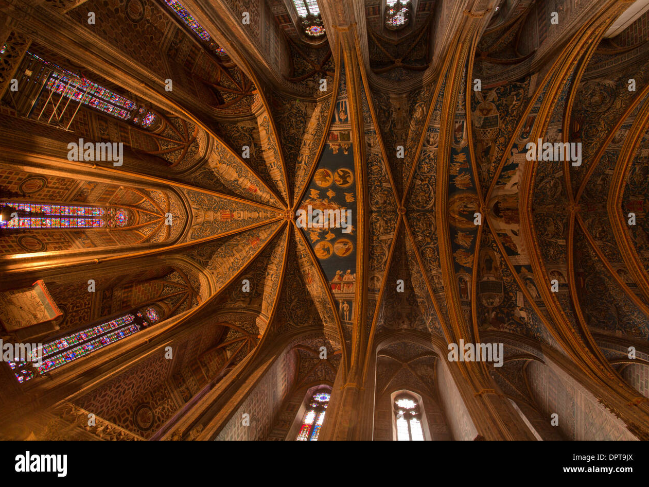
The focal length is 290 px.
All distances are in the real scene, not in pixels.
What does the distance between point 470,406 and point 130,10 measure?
11.9m

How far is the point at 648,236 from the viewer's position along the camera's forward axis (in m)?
8.07

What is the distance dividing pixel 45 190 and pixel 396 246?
34.0 feet

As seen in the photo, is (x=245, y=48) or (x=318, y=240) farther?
(x=318, y=240)

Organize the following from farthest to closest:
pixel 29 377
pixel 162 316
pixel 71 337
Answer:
pixel 162 316 > pixel 71 337 > pixel 29 377

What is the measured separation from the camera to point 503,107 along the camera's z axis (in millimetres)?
7784

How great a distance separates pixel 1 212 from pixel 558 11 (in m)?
14.0

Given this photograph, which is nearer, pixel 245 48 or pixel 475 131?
pixel 245 48

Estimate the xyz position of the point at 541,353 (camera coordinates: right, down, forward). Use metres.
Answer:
(5.88, 2.99, 7.85)

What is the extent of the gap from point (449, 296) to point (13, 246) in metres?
11.7

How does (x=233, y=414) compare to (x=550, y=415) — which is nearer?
(x=233, y=414)

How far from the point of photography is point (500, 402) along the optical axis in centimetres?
619

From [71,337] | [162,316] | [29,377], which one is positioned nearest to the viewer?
[29,377]

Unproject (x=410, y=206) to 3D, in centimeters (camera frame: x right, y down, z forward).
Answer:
(274, -118, 925)

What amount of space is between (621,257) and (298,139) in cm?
987

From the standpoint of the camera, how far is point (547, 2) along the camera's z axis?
680 centimetres

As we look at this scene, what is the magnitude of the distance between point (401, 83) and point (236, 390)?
942 centimetres

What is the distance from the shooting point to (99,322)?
8.25 m

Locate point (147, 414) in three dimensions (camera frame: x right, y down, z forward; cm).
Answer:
(-454, 439, 742)

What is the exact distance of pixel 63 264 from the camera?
647 cm

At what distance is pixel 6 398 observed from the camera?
5.19 m

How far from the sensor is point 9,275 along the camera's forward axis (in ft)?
18.8

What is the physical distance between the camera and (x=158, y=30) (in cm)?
753
